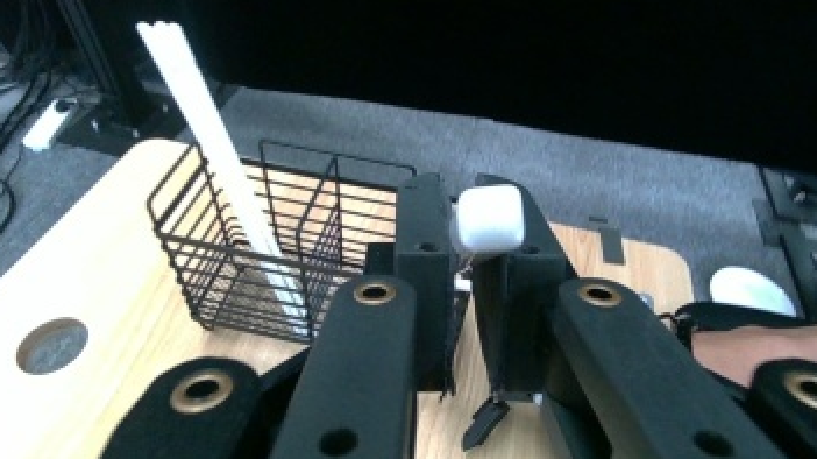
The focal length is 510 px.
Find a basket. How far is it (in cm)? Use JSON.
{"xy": [252, 292], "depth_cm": 43.9}
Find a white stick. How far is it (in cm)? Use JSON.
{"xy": [164, 36], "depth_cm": 33.8}
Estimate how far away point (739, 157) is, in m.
1.276
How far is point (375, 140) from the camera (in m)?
1.580
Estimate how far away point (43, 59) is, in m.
1.624
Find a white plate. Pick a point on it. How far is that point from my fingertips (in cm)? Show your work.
Where the fingertips would meet: at (447, 204), depth ≈ 10.8 cm
White plate: at (743, 287), depth ≈ 125.3 cm
Ahead = object depth − fingertip depth = 125.3 − 10.8 = 114.5 cm
Right of the fingertips ≈ 78.9 cm
Down from the fingertips ≈ 15.8 cm
Distance = √(ahead² + right² + down²) = √(114.5² + 78.9² + 15.8²) = 139.9 cm
